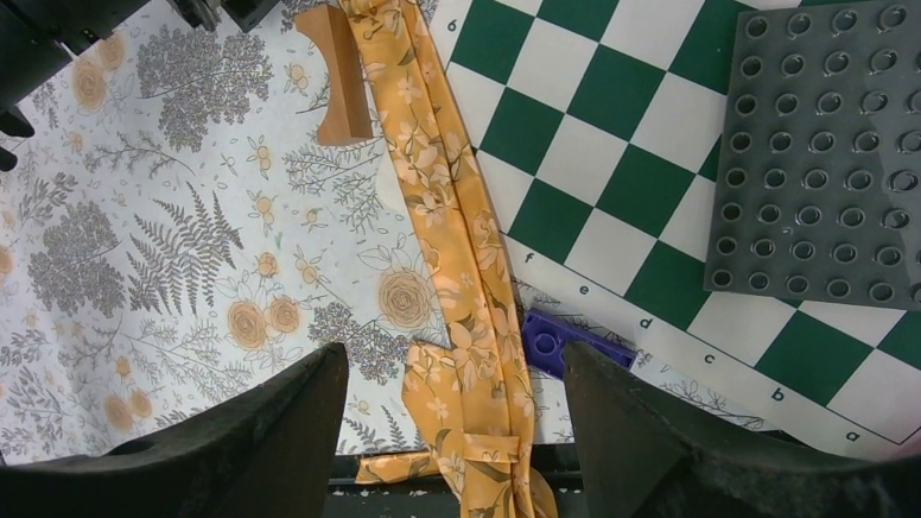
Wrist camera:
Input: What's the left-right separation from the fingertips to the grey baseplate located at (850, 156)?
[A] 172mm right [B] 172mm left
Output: [A] 172mm right
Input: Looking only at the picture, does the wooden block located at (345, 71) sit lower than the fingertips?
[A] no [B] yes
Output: [A] no
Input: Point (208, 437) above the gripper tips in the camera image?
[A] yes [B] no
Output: [B] no
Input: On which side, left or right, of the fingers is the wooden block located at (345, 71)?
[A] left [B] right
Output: [A] left
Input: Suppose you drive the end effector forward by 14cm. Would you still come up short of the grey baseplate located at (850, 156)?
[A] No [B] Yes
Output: [A] No
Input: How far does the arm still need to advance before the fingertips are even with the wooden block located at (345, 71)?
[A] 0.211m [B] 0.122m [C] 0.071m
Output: [A] 0.211m
